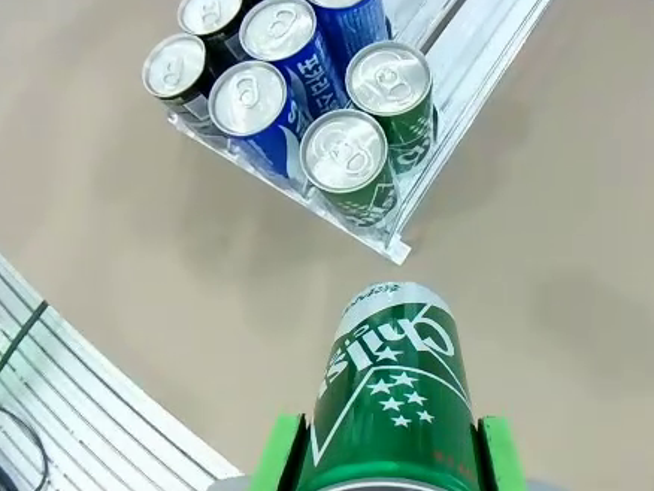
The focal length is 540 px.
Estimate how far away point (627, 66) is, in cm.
42.6
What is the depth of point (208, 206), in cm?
46.0
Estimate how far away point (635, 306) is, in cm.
41.3
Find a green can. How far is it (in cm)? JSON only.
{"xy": [390, 418], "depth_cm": 12.2}
